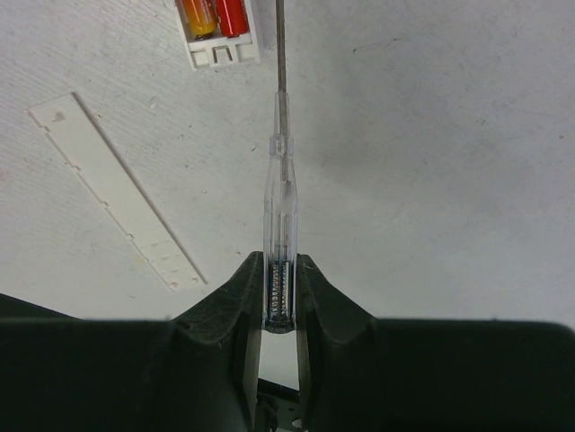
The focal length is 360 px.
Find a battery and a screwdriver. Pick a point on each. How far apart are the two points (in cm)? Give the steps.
Battery: at (202, 20), depth ≈ 12.9 cm
Screwdriver: at (280, 202), depth ≈ 12.4 cm
Difference in the image plane ≈ 7.3 cm
Depth difference = 12.9 - 12.4 = 0.5 cm
Total distance = √(difference in the image plane² + depth difference²) = √(7.3² + 0.5²) = 7.3 cm
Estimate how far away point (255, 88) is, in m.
0.168
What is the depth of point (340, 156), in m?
0.191
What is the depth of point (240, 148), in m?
0.189
